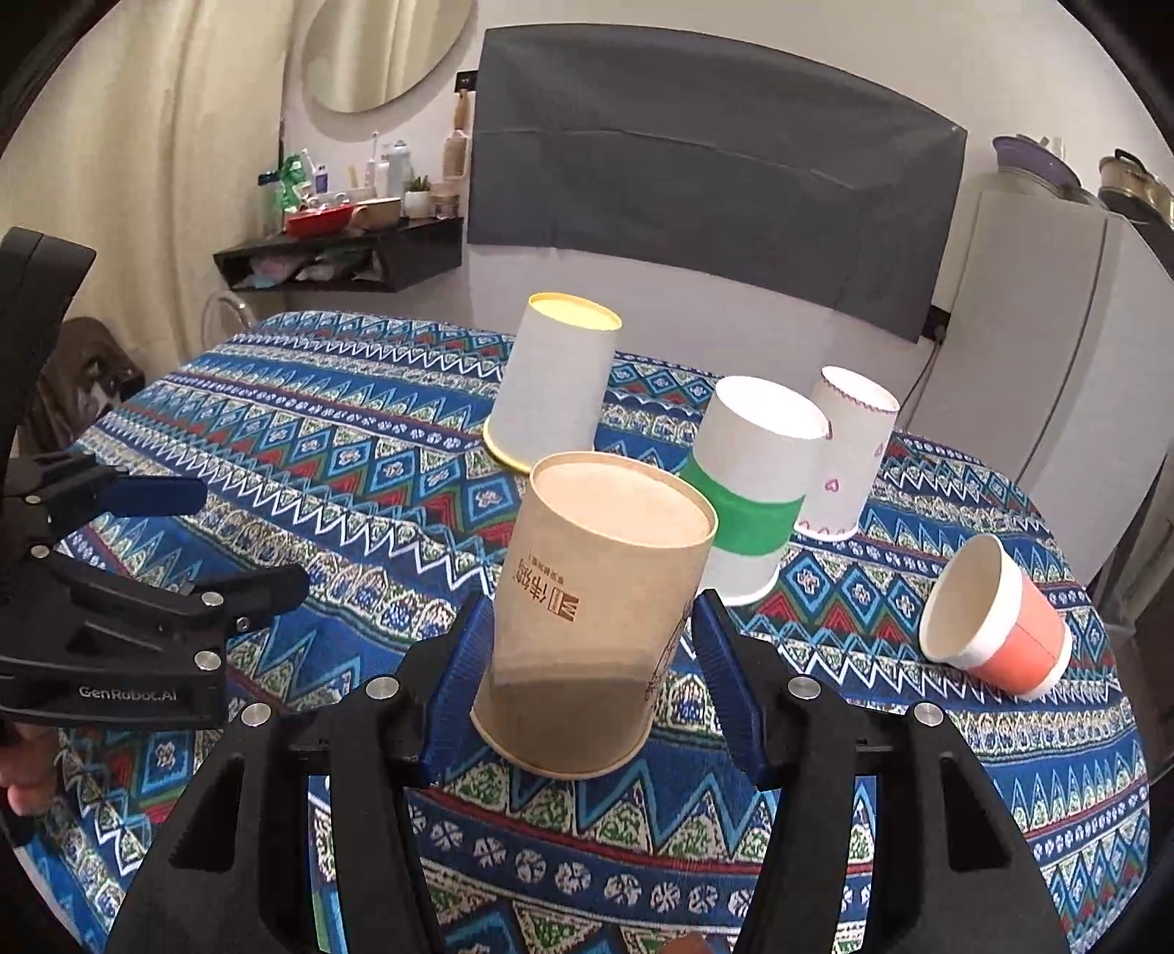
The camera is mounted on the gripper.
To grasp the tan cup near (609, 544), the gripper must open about 49 millimeters.
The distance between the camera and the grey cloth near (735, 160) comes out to 743 millimeters.
